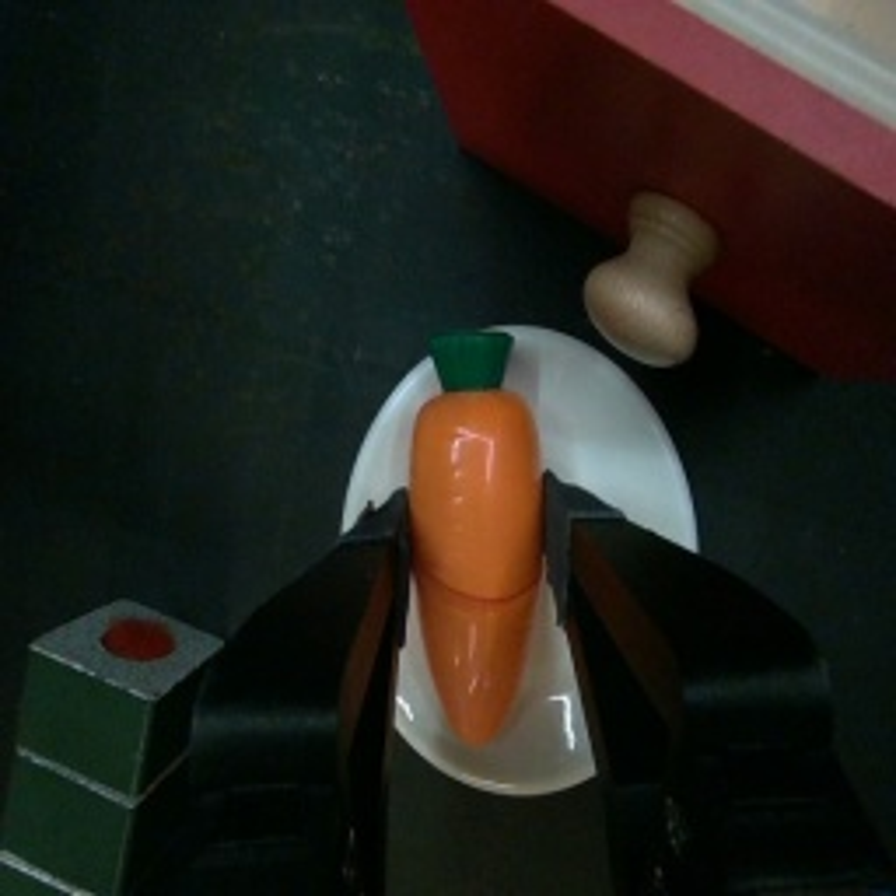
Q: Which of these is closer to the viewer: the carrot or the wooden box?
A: The wooden box is closer to the camera.
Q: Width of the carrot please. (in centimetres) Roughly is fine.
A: 3 cm wide.
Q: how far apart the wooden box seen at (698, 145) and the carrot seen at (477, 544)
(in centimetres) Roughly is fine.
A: Approximately 7 cm.
